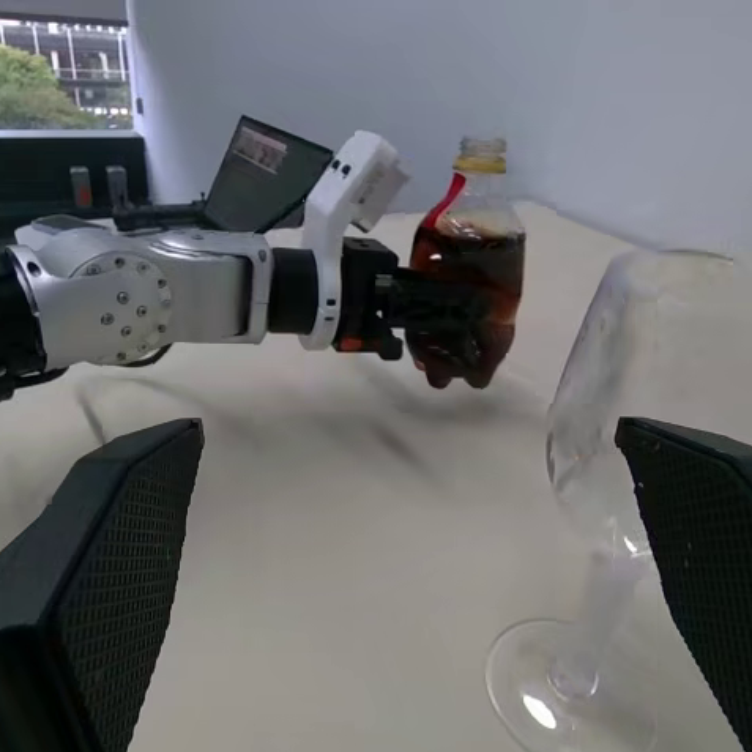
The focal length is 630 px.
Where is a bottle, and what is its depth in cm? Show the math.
Location: (472, 237)
Edges: (412, 259), (522, 266)
Apparent size = √((522 - 412)² + (266 - 259)²) = 110 px
Real size ≈ 6.5 cm
Depth = focal length · real size / apparent size = 630 · 6.5 / 110 = 37.2 cm
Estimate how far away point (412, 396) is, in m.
0.412
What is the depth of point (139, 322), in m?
0.290
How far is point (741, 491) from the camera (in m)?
0.073
